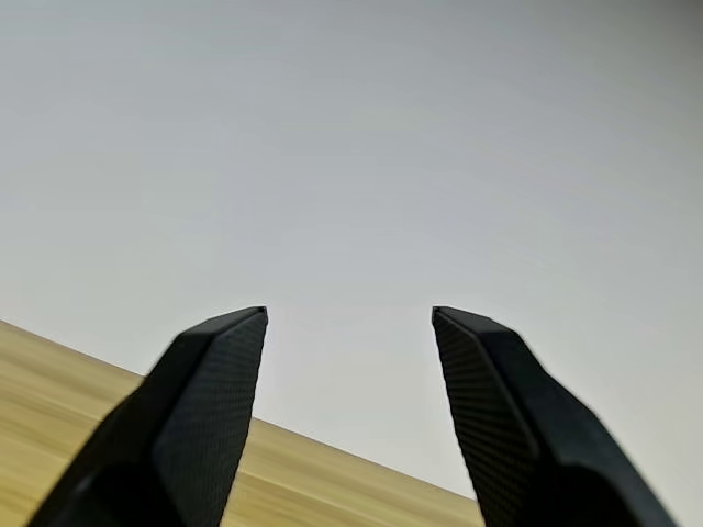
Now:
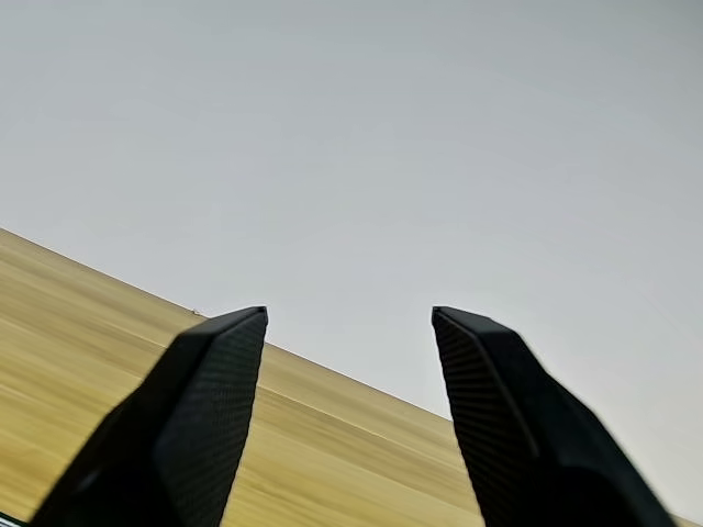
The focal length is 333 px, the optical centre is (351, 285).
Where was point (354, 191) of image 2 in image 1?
[307, 256]
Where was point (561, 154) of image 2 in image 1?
[495, 219]
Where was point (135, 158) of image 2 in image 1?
[84, 228]
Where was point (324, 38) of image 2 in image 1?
[275, 121]
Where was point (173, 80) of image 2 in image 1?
[127, 155]
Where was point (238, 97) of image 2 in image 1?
[193, 170]
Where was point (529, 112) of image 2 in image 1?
[463, 184]
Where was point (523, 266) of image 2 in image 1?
hidden
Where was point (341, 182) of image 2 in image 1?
[294, 248]
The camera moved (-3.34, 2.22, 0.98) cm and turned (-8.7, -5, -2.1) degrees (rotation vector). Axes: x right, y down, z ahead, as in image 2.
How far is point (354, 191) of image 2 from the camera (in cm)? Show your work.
Match in image 1: (307, 256)
Lens distortion: small
Without the rotation = (307, 256) rotated by (8.7, 5, 2.1) degrees = (338, 203)
Shift in x = 338 - 354 = -16 px
Pixels from centre = 338 - 351 = -13 px
Depth = (focal length * move right - pixels from centre * move ahead) / shift = (333 * (-3.34) - (-13) * 0.98) / (-16) = (-1112.22 - (-12.74)) / (-16) = -1099.48 / (-16) = 68.7 cm
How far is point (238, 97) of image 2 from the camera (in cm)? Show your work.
Match in image 1: (193, 170)
Lens distortion: small
Without the rotation = (193, 170) rotated by (8.7, 5, 2.1) degrees = (223, 110)
Shift in x = 223 - 238 = -15 px
Pixels from centre = 223 - 351 = -128 px
Depth = (focal length * move right - pixels from centre * move ahead) / shift = (333 * (-3.34) - (-128) * 0.98) / (-15) = (-1112.22 - (-125.44)) / (-15) = -986.78 / (-15) = 65.8 cm
